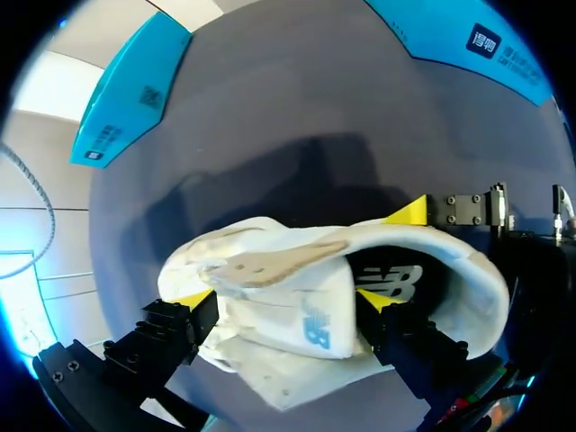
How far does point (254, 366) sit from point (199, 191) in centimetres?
20.1

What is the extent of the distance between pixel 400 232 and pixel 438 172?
11.9 centimetres

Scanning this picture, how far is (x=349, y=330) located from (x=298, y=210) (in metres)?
0.12

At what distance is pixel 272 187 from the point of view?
0.19m

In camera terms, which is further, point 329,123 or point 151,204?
point 151,204

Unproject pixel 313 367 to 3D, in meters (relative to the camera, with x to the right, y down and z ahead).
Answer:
(0.015, 0.081, 0.081)

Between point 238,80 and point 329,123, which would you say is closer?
point 329,123

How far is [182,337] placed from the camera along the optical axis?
0.06 meters

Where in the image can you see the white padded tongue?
[297,315]

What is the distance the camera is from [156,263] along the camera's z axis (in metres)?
0.25

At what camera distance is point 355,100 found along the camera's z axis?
0.523 feet

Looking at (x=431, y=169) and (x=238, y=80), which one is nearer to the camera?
(x=431, y=169)

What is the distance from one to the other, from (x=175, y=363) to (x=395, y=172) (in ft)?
0.66

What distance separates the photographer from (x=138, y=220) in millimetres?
271

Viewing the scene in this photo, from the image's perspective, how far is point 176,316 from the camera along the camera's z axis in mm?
66

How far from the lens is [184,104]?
0.24m

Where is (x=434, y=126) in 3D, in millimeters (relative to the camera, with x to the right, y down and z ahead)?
(152, -96, 133)

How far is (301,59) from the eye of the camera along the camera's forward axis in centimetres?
17.7
